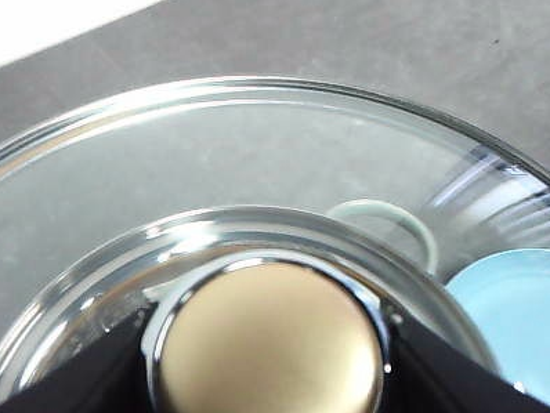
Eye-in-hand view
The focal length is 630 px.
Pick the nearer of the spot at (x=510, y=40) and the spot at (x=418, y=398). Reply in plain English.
It looks like the spot at (x=418, y=398) is nearer.
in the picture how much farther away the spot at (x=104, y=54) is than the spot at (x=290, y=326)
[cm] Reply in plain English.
Depth difference is 56.4 cm.
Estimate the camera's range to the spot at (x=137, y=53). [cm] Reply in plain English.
66.7 cm or so.
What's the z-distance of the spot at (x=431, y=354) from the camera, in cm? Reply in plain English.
About 10.5 cm.
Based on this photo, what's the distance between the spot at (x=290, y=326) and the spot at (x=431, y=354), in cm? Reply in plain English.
About 2.4 cm, straight-line.
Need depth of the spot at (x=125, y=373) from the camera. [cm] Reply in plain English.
It's roughly 10.8 cm from the lens.
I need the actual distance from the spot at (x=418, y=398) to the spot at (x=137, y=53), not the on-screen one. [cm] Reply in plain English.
I'd say 61.8 cm.
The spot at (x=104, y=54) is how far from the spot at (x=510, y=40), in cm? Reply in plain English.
Straight line: 43.4 cm.
